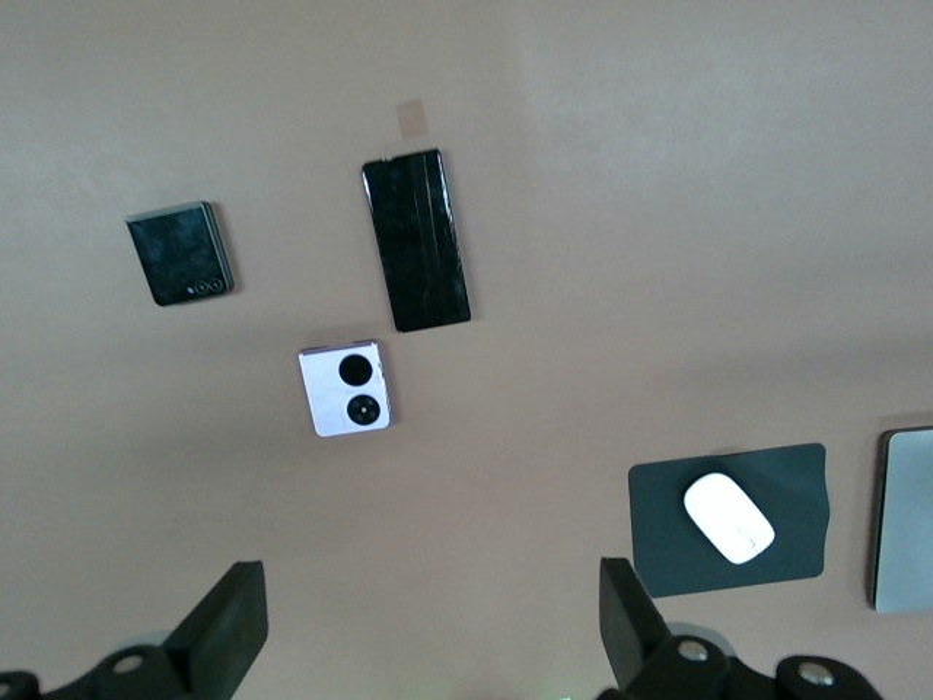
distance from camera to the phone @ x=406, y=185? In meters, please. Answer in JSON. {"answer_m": 0.500}
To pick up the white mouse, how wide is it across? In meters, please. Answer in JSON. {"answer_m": 0.058}
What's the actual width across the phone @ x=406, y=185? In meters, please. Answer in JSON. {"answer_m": 0.071}
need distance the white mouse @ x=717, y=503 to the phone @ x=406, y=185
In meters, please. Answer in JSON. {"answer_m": 0.437}
